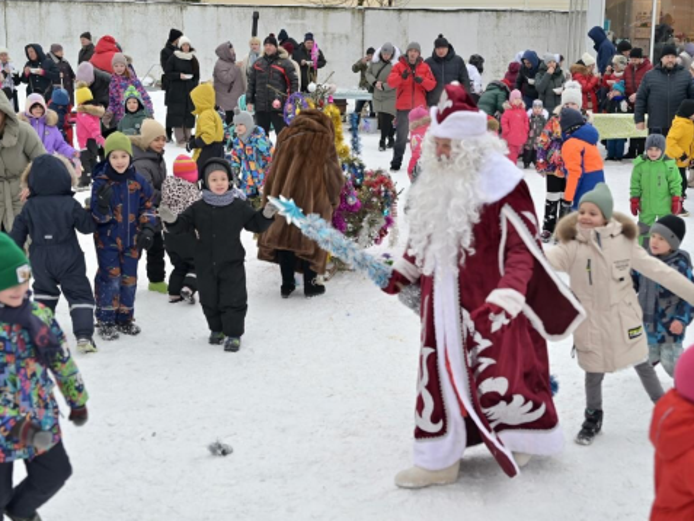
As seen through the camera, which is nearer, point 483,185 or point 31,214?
point 483,185

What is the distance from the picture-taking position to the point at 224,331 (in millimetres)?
7693

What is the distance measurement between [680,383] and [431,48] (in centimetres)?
2412

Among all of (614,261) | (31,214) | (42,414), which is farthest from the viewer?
(31,214)

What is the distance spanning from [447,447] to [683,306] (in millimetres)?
1988

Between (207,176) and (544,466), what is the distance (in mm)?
3315

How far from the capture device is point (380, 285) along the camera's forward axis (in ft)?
17.7

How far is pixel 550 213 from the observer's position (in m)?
10.9

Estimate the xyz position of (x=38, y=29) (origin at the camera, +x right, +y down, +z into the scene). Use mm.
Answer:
(-7691, -5754, 26494)

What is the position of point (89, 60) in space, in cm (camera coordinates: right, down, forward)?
(-454, -353, 1872)

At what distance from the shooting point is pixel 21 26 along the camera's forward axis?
26.4m

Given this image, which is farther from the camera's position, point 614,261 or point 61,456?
point 614,261

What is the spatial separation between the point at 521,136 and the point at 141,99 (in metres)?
5.47

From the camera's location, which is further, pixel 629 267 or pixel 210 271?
pixel 210 271

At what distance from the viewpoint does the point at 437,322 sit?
5.11 m

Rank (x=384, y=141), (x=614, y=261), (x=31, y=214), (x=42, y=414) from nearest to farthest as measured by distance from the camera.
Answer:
(x=42, y=414) → (x=614, y=261) → (x=31, y=214) → (x=384, y=141)

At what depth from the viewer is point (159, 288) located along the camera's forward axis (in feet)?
30.5

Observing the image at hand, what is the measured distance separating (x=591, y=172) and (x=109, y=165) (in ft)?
14.5

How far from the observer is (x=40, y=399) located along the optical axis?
448cm

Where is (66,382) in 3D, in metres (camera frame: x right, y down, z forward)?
(-1.19, 0.51, 4.51)

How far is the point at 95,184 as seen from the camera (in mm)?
7715

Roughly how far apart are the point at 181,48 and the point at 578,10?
10710mm

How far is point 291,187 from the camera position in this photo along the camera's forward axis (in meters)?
8.67
